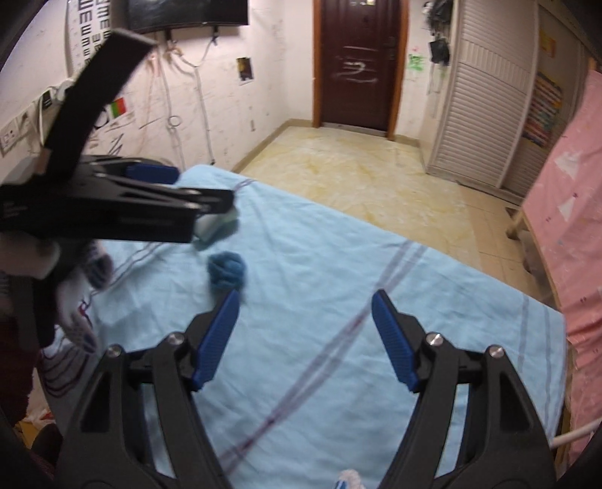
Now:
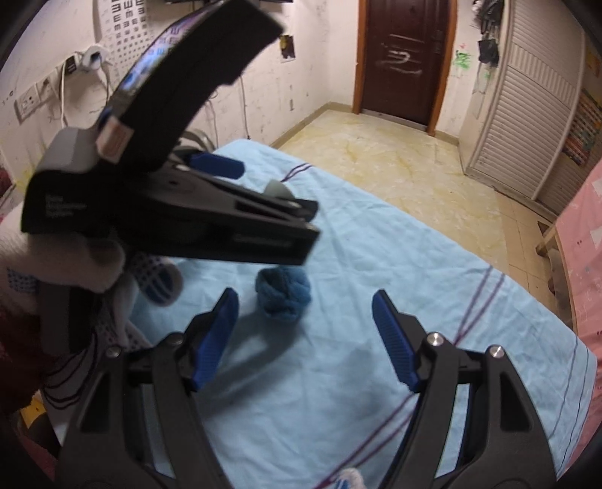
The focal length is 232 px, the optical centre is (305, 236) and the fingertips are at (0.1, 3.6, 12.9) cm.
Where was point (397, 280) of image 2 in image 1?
[318, 258]
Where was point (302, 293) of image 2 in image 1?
[236, 267]
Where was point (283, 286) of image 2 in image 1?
[222, 263]
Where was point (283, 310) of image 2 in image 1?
[221, 279]
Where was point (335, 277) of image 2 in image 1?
[266, 260]
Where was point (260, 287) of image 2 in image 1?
[209, 267]
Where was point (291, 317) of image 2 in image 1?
[229, 285]
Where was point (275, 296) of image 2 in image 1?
[216, 270]
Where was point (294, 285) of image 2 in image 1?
[230, 262]
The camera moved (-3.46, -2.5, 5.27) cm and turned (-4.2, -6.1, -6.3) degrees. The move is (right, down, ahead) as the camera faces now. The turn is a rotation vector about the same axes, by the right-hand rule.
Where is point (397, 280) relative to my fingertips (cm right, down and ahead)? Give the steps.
In image 1: (318, 258)
Lens distortion: too large to triangulate
Depth ≈ 15.4 cm
Right of the camera ≈ 6.6 cm
Down from the camera ≈ 3.1 cm
Offset = (right, down, depth) − fingertips = (6.6, 3.1, 15.4) − (0.1, 3.6, 12.9) = (6.5, -0.5, 2.5) cm
Between the fingers? no
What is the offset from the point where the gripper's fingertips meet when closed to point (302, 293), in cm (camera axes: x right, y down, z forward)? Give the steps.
In image 1: (236, 267)
Lens distortion: small
With the camera's turn undone = (236, 267) rotated by (4.2, 6.1, 6.3) degrees = (260, 243)
Shift in y = 243 − 293 = -50 px
Pixels from centre = 243 − 236 = 7 px
Depth = (focal length × move down − pixels from centre × move ahead) / shift = (232 × (-2.5) − 7 × 5.27) / (-50) = (-580 − 36.89) / (-50) = -616.89 / (-50) = 12.3 cm
Right of the camera = (x − centre x) × depth / focal length = (302 − 305) × 12.3 / 232 = -0.2 cm
Down from the camera = (y − centre y) × depth / focal length = (293 − 236) × 12.3 / 232 = 3.0 cm
Offset = (right, down, depth) − fingertips = (-0.2, 3.0, 12.3) − (0.1, 3.6, 12.9) = (-0.3, -0.6, -0.6) cm
Between the fingers? yes
